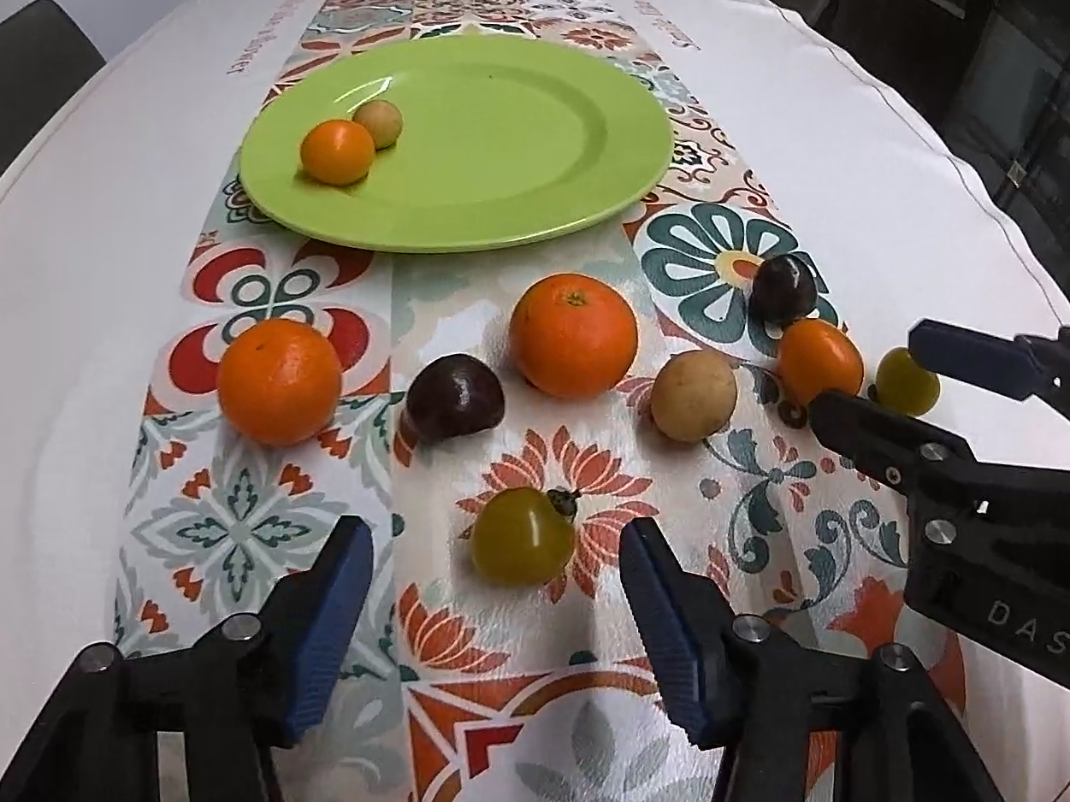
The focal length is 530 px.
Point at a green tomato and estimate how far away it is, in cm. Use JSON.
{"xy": [524, 537], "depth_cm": 12.5}
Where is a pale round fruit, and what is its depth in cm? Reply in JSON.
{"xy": [379, 122], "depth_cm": 22.6}
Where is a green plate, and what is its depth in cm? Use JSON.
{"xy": [503, 155], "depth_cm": 23.8}
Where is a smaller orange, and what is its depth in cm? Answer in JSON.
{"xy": [821, 362], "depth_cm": 15.3}
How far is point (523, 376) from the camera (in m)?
0.177
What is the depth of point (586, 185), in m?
0.211
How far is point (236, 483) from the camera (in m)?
0.155
